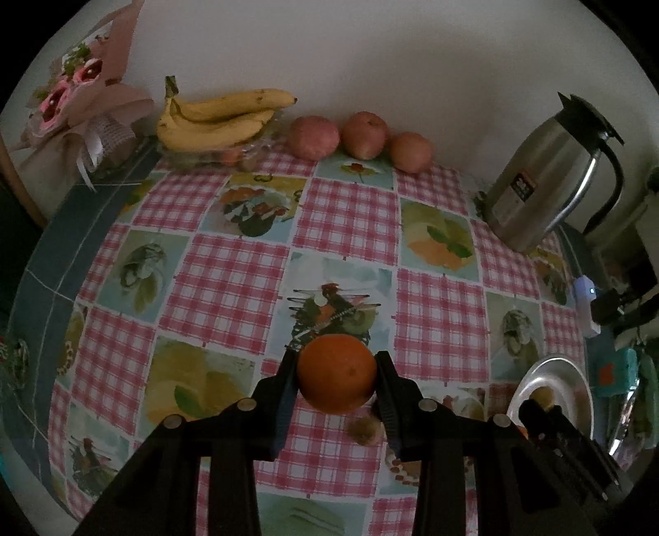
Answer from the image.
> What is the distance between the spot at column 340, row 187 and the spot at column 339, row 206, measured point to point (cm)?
About 3.9 cm
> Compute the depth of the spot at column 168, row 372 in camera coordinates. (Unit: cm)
About 20.8 cm
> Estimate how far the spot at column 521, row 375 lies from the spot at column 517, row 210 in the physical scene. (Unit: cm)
About 23.5 cm
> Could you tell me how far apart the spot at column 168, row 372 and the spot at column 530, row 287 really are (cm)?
About 49.4 cm
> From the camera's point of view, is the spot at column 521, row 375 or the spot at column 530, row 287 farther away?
The spot at column 530, row 287
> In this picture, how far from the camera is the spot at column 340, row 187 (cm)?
About 33.5 cm
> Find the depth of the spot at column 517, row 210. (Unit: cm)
About 29.1 cm
